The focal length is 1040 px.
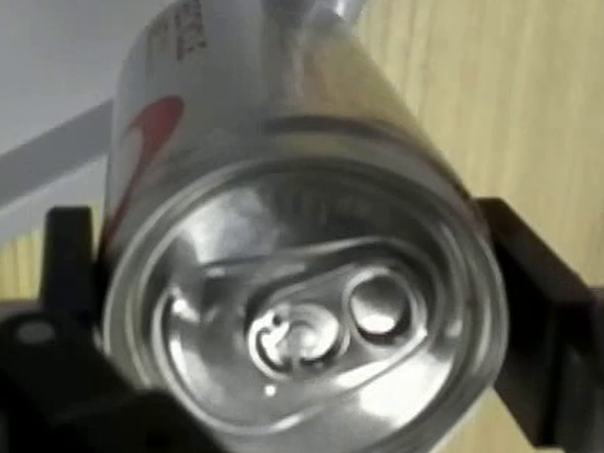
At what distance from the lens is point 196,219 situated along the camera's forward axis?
140 millimetres

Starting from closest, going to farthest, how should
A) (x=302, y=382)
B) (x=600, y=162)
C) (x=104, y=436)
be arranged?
(x=104, y=436), (x=302, y=382), (x=600, y=162)

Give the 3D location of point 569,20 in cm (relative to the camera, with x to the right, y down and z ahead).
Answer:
(7.6, -6.1, 32.0)

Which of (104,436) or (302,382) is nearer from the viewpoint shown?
(104,436)

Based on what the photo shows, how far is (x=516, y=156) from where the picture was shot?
34.3cm

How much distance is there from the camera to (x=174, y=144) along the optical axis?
0.489ft

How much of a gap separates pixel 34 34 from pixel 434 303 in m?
0.176

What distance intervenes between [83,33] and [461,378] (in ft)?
0.572

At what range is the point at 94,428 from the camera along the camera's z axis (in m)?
0.095

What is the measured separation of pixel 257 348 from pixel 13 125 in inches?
6.92

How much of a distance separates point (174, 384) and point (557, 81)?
0.217 m

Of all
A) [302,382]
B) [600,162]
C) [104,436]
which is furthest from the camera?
[600,162]

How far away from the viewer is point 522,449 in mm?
416

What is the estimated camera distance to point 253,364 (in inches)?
5.76

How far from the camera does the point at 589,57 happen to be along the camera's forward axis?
1.077 ft

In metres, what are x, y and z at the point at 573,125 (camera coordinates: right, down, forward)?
(0.081, -0.032, 0.341)

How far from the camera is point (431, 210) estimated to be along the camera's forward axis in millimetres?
143

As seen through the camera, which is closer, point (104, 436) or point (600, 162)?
point (104, 436)

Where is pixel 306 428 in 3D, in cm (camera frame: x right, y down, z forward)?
(0.0, 2.8, 15.1)

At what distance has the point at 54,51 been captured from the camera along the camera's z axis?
0.940 ft

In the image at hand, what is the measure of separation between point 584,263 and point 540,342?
0.233 metres
